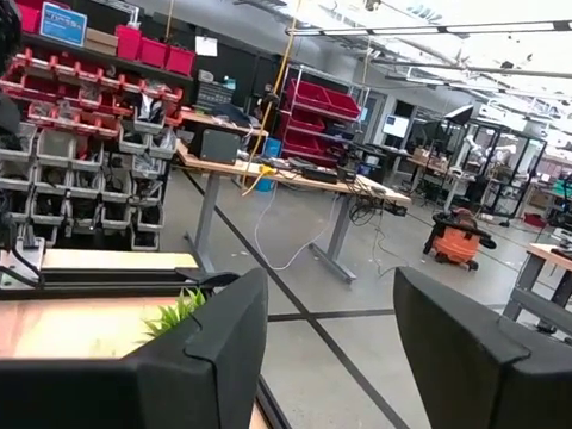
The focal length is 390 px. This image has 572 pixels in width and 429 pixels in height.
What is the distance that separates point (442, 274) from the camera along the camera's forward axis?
3.937 meters

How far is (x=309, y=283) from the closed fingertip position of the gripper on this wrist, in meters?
2.985

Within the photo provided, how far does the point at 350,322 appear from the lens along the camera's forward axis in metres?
2.618

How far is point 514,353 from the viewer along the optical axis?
6.0 centimetres

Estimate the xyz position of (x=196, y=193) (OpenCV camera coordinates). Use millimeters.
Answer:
(-1020, -236, 4386)

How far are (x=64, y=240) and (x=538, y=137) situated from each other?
598.5 cm

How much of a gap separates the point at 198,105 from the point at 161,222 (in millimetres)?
2853

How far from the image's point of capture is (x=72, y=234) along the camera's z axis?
2.225 metres

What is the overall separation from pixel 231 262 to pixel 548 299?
86.57 inches

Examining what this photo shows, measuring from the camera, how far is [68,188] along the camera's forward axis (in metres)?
2.097

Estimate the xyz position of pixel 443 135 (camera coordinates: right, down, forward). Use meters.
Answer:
(2.409, -1.207, 5.809)

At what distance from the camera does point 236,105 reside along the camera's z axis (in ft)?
17.208

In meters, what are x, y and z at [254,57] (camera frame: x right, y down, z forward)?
(-0.430, -2.144, 5.263)

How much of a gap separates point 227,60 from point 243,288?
5.454 meters

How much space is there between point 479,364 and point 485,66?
21.605 feet

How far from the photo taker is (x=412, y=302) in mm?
90

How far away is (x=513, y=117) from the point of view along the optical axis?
5687mm

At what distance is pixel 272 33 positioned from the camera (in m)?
5.584

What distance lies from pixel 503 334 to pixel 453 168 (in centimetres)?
628.7

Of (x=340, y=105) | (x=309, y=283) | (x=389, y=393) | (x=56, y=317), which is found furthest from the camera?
(x=340, y=105)

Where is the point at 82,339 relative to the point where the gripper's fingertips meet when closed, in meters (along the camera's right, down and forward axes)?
(-0.319, 0.169, 0.471)

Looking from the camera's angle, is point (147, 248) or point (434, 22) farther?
point (434, 22)

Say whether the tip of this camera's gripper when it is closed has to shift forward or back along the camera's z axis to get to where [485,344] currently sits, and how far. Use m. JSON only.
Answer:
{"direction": "back", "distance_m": 0.046}

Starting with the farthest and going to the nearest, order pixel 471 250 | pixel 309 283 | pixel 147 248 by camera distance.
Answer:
1. pixel 471 250
2. pixel 309 283
3. pixel 147 248

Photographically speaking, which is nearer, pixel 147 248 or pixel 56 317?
pixel 56 317

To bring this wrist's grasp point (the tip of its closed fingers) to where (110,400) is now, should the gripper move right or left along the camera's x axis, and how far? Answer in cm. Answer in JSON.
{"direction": "left", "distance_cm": 2.8}
